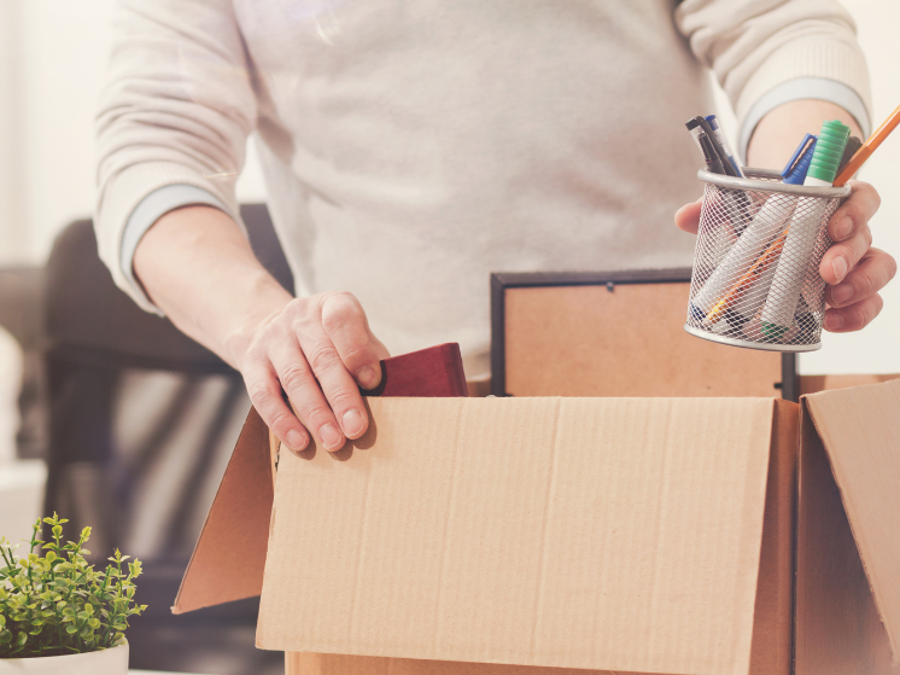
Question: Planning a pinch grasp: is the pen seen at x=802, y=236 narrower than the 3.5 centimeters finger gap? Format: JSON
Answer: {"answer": true}

